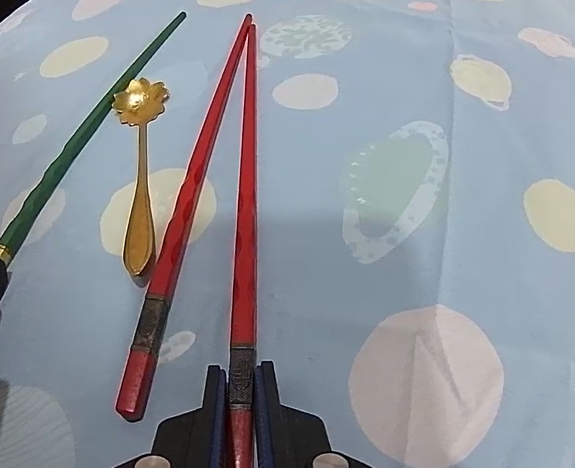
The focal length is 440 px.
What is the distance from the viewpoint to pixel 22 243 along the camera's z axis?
0.544ft

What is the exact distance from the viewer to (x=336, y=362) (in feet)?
0.412

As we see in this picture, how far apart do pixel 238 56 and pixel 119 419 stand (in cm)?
19.0

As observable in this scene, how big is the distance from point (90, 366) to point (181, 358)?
0.104 feet

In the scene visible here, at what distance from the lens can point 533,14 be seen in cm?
25.6

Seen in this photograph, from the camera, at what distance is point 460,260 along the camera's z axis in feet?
0.464

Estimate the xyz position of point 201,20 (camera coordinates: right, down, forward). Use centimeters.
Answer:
(-5.3, -14.1, 26.6)

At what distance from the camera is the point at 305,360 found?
12.7 cm

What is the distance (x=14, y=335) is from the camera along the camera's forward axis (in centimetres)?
13.9

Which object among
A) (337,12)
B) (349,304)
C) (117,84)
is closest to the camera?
(349,304)

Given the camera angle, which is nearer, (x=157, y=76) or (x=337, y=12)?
(x=157, y=76)

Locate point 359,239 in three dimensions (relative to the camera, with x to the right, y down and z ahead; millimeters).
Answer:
(25, 2, 151)

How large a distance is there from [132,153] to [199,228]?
6.1 centimetres

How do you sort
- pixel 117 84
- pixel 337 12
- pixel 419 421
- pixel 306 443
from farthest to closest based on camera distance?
pixel 337 12 → pixel 117 84 → pixel 419 421 → pixel 306 443

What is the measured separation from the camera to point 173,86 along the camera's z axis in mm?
221

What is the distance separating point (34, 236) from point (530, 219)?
19.7 centimetres

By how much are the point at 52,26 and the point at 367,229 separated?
1.061 ft

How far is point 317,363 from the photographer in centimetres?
12.6

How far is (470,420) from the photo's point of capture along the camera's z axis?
0.110 meters

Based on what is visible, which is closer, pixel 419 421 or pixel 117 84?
pixel 419 421

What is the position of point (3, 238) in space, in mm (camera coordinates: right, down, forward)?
(-120, 0, 162)

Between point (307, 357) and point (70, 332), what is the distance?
81 millimetres

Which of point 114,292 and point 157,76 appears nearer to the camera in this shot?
point 114,292
